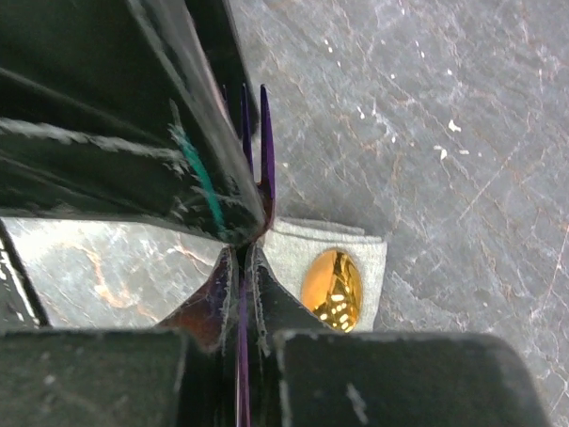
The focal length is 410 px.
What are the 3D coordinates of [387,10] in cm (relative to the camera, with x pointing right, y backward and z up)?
(8.5, -34.5, 16.9)

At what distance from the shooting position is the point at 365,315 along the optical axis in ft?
0.972

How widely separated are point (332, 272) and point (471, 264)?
0.127m

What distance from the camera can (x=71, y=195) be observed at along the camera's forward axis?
7.8cm

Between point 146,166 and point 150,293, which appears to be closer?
point 146,166

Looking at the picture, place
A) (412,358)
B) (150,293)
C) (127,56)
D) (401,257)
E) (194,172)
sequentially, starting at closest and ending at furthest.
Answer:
(412,358) < (127,56) < (194,172) < (150,293) < (401,257)

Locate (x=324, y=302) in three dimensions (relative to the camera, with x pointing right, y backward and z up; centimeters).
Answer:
(2.6, -28.0, -6.0)

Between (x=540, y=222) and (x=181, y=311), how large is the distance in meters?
0.343

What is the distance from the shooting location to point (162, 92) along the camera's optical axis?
67 millimetres

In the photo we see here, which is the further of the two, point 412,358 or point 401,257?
point 401,257

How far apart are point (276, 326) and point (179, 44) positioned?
0.053 meters

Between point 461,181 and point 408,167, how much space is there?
4.4 cm

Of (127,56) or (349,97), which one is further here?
(349,97)

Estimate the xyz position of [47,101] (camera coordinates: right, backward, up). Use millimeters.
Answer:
(-40, -65, 19)

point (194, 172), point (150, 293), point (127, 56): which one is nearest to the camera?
point (127, 56)

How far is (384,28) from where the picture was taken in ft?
1.125

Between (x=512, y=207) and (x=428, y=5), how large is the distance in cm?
18.1

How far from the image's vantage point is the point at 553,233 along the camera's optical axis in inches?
13.58

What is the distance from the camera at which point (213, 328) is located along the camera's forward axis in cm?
7.7

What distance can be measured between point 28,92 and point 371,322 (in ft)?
0.904

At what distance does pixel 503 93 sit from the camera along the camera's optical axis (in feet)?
1.152

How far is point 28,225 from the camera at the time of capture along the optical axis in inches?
11.39

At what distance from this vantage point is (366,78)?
1.104ft
